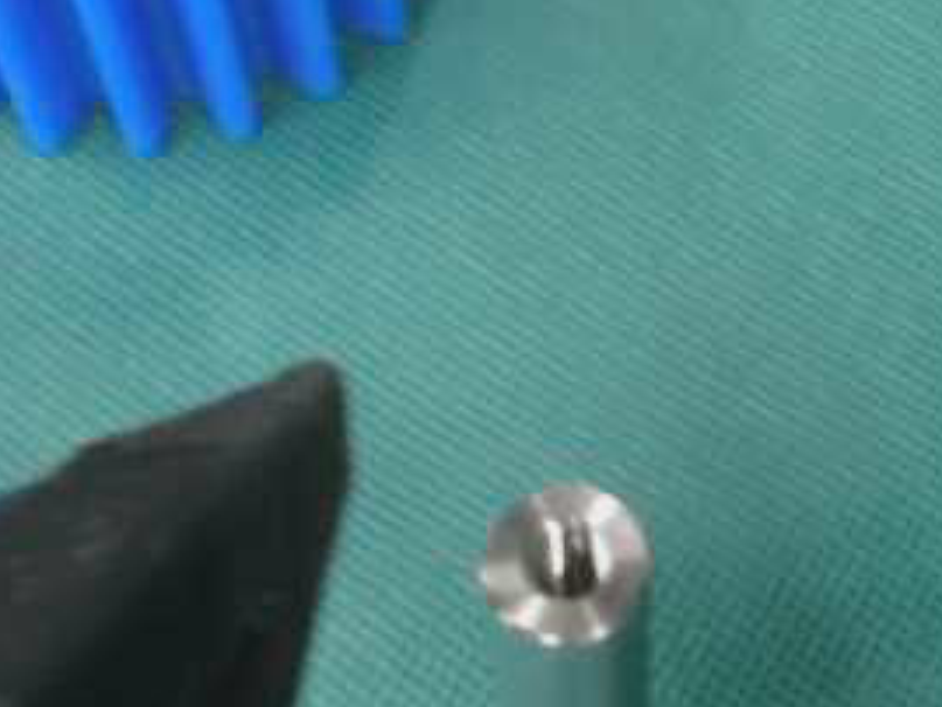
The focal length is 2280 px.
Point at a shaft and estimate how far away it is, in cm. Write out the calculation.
Pixel: (572, 663)
Opposite edges: (499, 668), (649, 668)
Apparent span = 649 - 499 = 150 px
True span ~ 1.1 cm
Distance from the camera = focal length * true span / apparent span = 2280 * 1.1 / 150 = 16.7 cm
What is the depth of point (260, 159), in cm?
22.9
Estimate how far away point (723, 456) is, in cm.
21.5
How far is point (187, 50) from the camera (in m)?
0.221
